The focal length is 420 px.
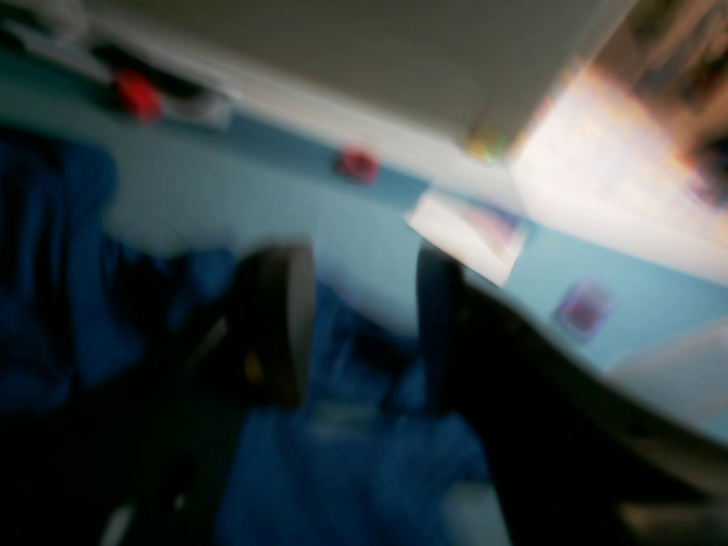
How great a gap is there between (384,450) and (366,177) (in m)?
0.28

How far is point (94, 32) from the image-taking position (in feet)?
1.39

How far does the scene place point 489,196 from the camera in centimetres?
50.7

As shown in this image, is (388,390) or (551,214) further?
(551,214)

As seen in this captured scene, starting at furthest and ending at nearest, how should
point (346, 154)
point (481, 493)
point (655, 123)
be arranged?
point (655, 123) > point (346, 154) > point (481, 493)

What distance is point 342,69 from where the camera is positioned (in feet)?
1.84

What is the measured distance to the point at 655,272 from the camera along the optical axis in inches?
20.86

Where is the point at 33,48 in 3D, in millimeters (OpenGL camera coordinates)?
(-308, 209, -381)

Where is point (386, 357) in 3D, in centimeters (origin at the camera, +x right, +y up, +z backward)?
(1.7, -6.5, -32.2)

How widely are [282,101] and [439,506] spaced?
1.410ft

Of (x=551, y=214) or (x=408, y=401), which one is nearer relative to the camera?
(x=408, y=401)

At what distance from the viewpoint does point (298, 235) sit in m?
0.37

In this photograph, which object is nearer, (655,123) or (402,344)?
(402,344)

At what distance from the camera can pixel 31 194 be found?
0.29 metres

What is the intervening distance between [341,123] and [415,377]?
31.3 centimetres

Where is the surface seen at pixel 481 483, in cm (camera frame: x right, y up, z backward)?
(8.5, -15.2, -29.9)

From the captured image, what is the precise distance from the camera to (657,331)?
46.0cm

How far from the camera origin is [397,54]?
617 millimetres

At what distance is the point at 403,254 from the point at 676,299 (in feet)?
1.20

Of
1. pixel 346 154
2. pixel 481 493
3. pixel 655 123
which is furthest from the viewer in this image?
pixel 655 123

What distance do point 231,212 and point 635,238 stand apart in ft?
1.72

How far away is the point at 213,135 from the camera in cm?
40.5

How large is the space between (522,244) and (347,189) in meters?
0.21
